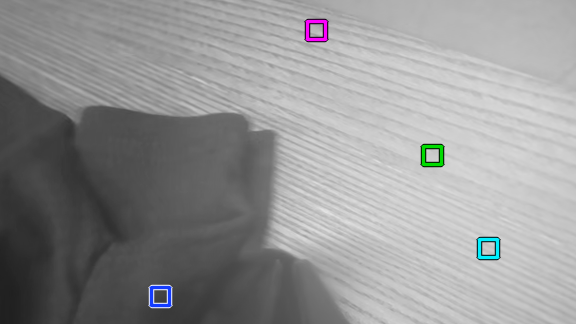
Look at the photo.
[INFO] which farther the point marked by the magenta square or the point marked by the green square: the point marked by the magenta square
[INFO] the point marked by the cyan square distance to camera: 0.107 meters
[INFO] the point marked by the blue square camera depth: 0.096 meters
